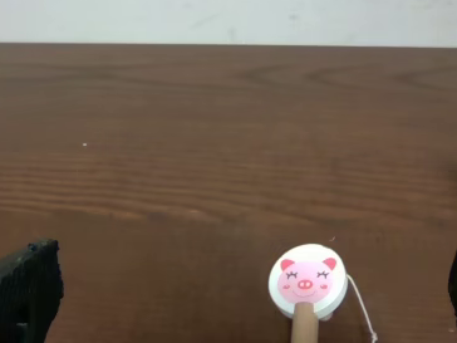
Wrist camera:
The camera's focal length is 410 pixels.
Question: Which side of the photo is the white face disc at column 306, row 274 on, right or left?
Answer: right

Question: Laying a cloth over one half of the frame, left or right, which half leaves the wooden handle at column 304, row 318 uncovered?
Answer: left

